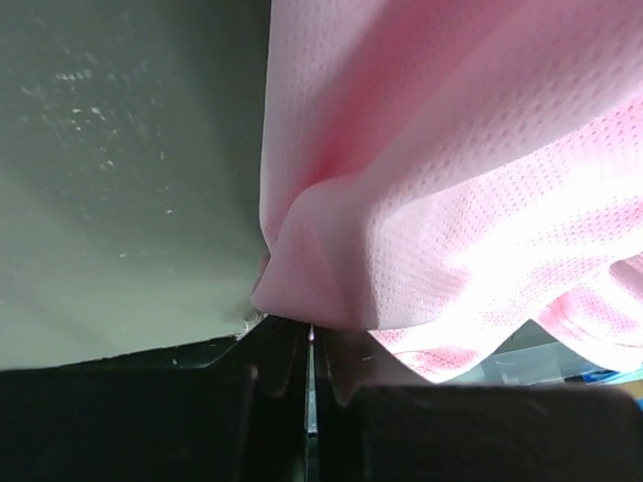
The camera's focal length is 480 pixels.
Operator: Determine the distance from the pink cloth at pixel (461, 115) to the surface at (303, 124). Give it in centimetres.
Robot: 2.6 centimetres.
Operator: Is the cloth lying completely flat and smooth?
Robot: No, it isn't.
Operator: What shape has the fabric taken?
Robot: It hangs in loose, uneven folds with a rounded, bunched-up lower edge.
Operator: Report the point-to-point distance between the surface at (362, 67) and the surface at (577, 427). Give it in centimetres.
Robot: 5.8 centimetres.
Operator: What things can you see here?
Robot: A piece of pink fabric, a grey scuffed surface, dark gripper fingers and a bit of something blue at the right edge.
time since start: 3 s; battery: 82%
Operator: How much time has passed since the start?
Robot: 3 s
